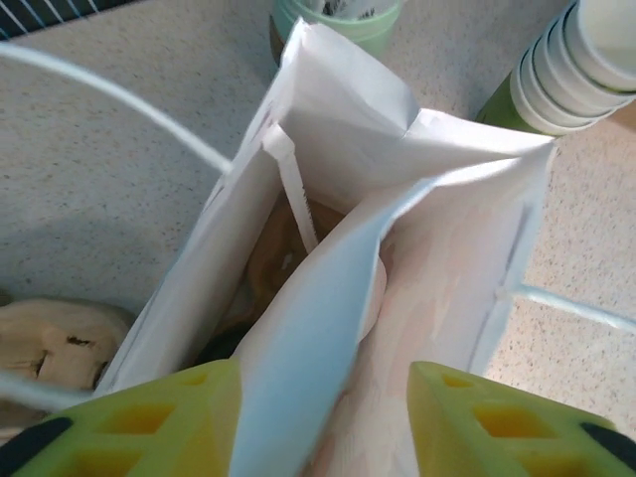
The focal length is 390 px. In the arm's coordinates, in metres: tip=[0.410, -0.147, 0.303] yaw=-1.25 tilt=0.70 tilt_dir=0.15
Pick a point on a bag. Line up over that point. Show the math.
Bag: at (348, 129)
Spot straight below the gripper: (281, 337)
Offset right in the image ≈ 0.019 m
Offset up in the image ≈ 0.098 m
Image right, in the arm's axes = (cos(yaw), sin(yaw)) = (cos(-1.25), sin(-1.25)) = (0.315, -0.949)
Image up, in the arm's axes = (-sin(yaw), cos(yaw)) = (0.949, 0.315)
Move = offset right · image right + offset up · image up = 0.019 · (0.315, -0.949) + 0.098 · (0.949, 0.315) = (0.099, 0.013) m
Goal = tip + move = (0.410, -0.147) + (0.099, 0.013) = (0.509, -0.134) m
Length of the move = √(0.099² + 0.013²) = 0.100 m
Lined up to begin with (within 0.02 m)? 0.100 ≥ 0.02, so no
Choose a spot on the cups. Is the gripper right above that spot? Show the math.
Cups: at (576, 70)
Spot straight below the gripper: (281, 337)
Offset right in the image ≈ 0.200 m
Offset up in the image ≈ 0.193 m
Image right, in the arm's axes = (cos(yaw), sin(yaw)) = (cos(-1.25), sin(-1.25)) = (0.315, -0.949)
Image up, in the arm's axes = (-sin(yaw), cos(yaw)) = (0.949, 0.315)
Move = offset right · image right + offset up · image up = 0.200 · (0.315, -0.949) + 0.193 · (0.949, 0.315) = (0.246, -0.129) m
Goal = tip + move = (0.410, -0.147) + (0.246, -0.129) = (0.656, -0.276) m
Length of the move = √(0.246² + (-0.129)²) = 0.278 m
Lined up (within 0.02 m)? 0.278 ≥ 0.02, so no
